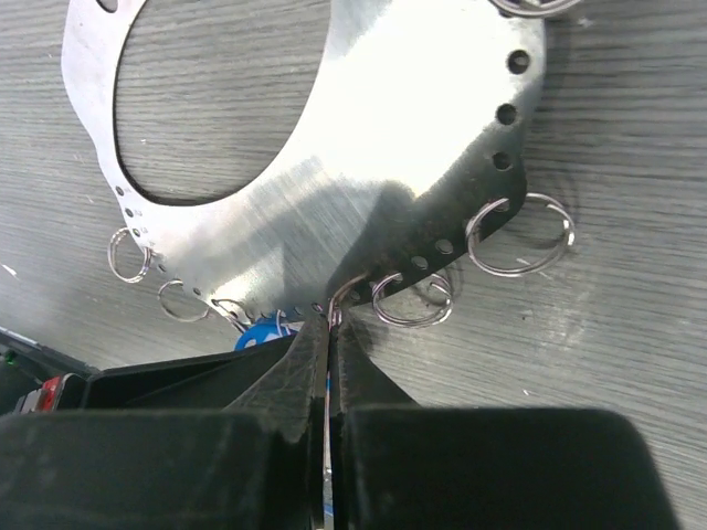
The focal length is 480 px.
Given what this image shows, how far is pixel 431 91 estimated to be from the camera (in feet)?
0.328

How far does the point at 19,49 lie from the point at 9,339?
1.218 feet

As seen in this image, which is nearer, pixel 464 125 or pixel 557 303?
pixel 464 125

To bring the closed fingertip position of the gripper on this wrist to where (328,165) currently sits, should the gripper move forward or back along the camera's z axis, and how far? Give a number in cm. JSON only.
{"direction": "back", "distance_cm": 2.3}

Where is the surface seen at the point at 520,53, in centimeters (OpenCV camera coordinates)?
(3.1, -3.9, 8.9)

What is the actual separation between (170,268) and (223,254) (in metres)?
0.039

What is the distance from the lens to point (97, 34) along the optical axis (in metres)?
0.134

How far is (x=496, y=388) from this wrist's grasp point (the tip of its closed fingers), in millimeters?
58

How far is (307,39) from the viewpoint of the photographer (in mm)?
107

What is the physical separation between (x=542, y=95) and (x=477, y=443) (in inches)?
3.12

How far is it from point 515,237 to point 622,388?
0.056 metres

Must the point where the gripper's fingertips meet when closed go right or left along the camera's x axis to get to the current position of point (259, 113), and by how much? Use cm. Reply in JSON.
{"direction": "left", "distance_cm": 1.8}

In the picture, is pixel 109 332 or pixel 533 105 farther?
pixel 109 332

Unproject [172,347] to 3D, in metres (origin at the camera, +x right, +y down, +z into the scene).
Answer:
(-0.101, 0.046, 0.264)

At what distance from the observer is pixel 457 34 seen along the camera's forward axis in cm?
9.1

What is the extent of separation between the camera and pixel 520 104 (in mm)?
94

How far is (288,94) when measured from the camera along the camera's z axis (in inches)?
4.67

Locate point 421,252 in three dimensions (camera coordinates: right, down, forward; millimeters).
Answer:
(18, -3, 129)

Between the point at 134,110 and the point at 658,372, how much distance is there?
6.61 inches

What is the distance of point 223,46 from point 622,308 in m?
0.116

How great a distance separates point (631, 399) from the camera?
132mm

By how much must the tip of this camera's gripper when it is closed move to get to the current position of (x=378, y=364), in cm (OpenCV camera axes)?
(1.7, 1.8, 3.0)

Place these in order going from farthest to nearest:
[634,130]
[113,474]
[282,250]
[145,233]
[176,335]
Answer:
[176,335], [145,233], [282,250], [634,130], [113,474]

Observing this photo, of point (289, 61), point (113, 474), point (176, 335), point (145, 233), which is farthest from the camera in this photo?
point (176, 335)

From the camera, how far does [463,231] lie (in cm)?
11.8

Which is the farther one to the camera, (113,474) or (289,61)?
(289,61)

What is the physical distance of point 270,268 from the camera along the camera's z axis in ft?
0.542
